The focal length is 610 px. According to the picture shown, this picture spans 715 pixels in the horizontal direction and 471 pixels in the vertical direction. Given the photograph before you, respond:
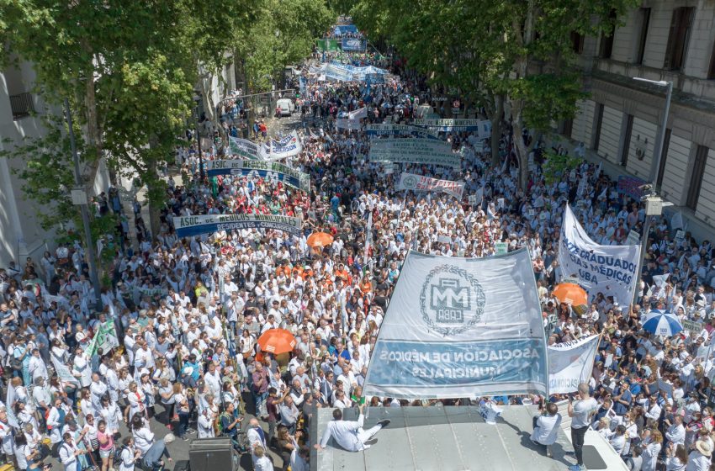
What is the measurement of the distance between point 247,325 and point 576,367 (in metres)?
6.96

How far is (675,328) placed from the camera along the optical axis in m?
12.1

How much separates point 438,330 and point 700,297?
910 centimetres

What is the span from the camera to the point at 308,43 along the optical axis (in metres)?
50.3

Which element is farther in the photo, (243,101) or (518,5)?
(243,101)

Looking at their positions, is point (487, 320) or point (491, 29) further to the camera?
point (491, 29)

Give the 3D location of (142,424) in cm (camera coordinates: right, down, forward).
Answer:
(-347, 305, 984)

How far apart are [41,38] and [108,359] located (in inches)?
288

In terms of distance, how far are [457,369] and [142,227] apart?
15690 millimetres

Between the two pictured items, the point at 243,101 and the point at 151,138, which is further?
the point at 243,101

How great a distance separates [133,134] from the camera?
1786cm

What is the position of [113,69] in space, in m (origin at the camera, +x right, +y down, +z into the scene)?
(-6.02, -4.11, 15.07)

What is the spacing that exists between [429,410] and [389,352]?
113 cm

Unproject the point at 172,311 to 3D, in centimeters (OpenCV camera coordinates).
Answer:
(-431, 177, 1417)

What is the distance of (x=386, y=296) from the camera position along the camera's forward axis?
49.6 ft

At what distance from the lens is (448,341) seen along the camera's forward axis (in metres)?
7.91

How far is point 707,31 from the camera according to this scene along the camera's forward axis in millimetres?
19156

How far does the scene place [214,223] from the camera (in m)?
16.1

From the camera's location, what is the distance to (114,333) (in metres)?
13.3

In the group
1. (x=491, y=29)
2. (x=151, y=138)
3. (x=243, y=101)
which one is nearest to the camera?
(x=151, y=138)

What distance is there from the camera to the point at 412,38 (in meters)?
29.6

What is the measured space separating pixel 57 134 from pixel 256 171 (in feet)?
19.1

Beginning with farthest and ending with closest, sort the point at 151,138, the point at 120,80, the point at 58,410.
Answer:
the point at 151,138
the point at 120,80
the point at 58,410
